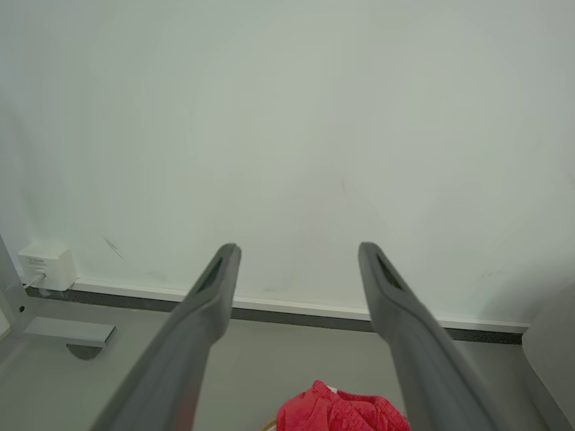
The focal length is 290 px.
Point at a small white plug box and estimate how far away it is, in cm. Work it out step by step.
Pixel: (48, 264)
Edge pixels: (47, 243), (47, 289)
Span in pixels = 289 − 243 = 46 px
Real span ≈ 10.1 cm
Depth = focal length × real span ÷ span in pixels = 290 × 10.1 ÷ 46 = 63.7 cm
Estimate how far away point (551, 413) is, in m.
0.51
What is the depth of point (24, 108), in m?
0.49
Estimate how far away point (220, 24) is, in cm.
42.7
